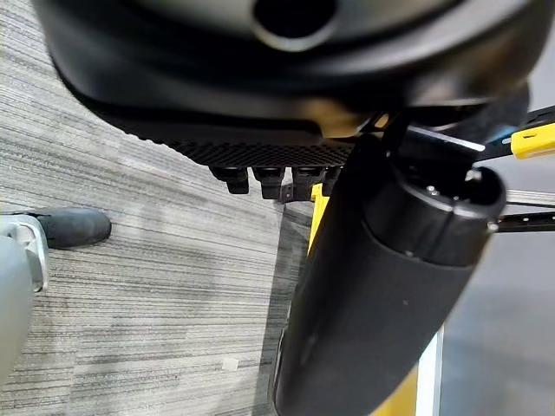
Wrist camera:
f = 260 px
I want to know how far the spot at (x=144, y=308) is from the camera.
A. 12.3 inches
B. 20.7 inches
B
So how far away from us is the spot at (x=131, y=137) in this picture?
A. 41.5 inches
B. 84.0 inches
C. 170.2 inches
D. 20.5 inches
D
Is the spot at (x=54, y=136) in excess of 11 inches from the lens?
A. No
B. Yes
B
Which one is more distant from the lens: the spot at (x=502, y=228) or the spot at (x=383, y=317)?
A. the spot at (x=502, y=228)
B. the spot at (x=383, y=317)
A
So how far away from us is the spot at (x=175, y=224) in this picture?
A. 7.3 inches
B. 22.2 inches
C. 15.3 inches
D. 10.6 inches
B
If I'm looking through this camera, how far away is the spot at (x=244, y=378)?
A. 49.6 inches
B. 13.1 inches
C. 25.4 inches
C
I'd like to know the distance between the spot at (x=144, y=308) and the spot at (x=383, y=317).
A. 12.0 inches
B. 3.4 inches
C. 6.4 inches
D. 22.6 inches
D
